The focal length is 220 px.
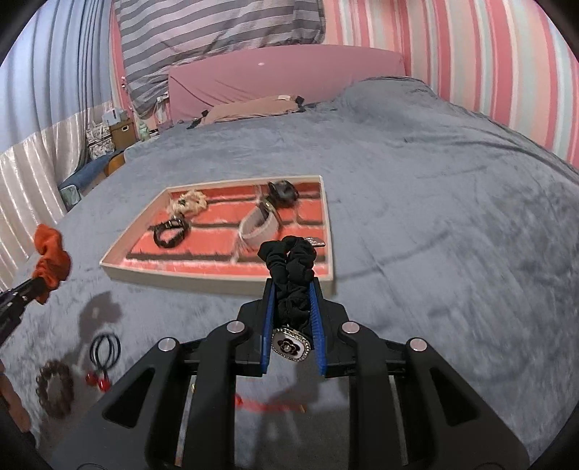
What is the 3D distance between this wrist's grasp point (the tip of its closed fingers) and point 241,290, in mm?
113

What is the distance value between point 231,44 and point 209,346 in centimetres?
199.8

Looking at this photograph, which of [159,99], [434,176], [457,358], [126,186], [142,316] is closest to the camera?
[457,358]

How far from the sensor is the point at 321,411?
132 millimetres

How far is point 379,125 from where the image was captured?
800mm

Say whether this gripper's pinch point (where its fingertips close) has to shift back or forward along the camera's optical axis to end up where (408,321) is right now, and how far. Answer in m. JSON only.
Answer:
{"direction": "forward", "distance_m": 0.057}

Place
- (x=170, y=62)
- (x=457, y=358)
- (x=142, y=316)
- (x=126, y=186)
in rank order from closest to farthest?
(x=457, y=358), (x=142, y=316), (x=126, y=186), (x=170, y=62)

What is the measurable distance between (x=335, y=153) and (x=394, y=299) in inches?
18.67

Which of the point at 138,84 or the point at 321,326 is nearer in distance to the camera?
the point at 321,326

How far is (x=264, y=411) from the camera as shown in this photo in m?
0.134

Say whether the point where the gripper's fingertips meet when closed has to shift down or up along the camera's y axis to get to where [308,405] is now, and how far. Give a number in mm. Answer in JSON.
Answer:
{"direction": "down", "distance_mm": 103}

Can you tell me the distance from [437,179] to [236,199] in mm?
421

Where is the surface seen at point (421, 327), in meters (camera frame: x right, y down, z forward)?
(0.130, 0.096, 0.177)

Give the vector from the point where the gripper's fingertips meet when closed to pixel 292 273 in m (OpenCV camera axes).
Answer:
(0.000, -0.015, -0.022)

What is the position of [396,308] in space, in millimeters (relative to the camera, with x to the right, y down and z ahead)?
(109, 81, 202)

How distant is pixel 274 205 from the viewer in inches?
14.58

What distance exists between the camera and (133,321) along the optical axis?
0.661 feet

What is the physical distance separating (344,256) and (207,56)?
1.938m

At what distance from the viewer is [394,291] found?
0.219 metres

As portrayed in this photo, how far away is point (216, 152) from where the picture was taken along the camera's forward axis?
699 millimetres

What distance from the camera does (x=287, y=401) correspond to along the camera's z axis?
0.464 ft

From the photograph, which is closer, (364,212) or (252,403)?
(252,403)

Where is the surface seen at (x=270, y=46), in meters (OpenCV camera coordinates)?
(-0.151, -1.458, 1.327)

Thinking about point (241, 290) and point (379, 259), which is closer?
point (241, 290)

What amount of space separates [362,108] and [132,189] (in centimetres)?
111.2

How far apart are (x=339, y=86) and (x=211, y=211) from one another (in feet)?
5.175

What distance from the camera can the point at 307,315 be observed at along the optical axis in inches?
3.80
